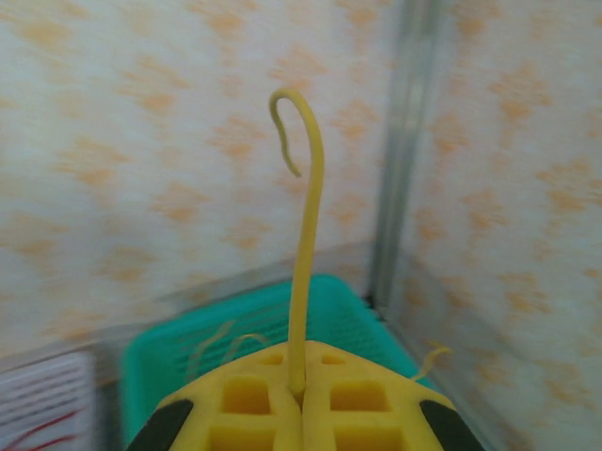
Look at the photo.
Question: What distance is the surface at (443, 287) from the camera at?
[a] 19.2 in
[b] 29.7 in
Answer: a

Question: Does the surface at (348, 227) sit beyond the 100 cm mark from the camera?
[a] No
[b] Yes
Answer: a

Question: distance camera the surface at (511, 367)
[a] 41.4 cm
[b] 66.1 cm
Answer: a

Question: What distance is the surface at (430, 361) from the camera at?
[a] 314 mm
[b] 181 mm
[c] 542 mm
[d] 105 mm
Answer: c

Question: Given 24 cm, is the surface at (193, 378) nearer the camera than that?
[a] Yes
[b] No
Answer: b

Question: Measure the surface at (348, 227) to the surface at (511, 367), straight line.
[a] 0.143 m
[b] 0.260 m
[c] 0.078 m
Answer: b

